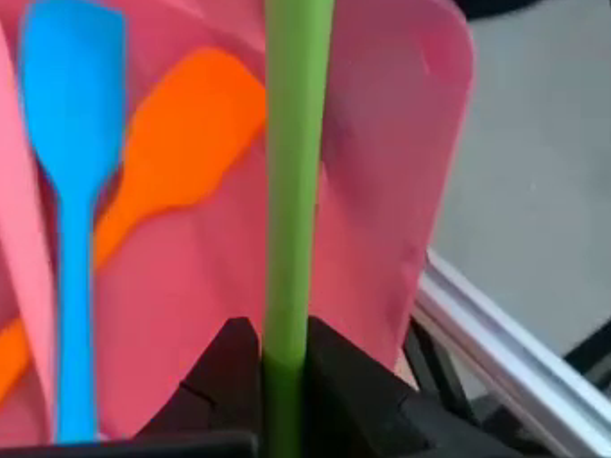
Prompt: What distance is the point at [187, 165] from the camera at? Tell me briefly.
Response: Estimated at 8.6 in.

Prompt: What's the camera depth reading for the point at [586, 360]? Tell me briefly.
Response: 12.3 in or so.

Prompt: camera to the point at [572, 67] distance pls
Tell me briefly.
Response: Maybe 62.7 in.

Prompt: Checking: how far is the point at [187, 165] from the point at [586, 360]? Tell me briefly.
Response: Just about 9.1 in.

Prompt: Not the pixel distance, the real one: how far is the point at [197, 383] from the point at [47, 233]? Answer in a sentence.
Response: I get 5.5 in.

